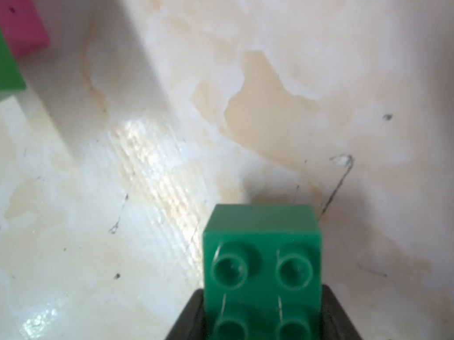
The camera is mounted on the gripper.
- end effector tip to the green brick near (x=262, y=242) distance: 3.0 cm
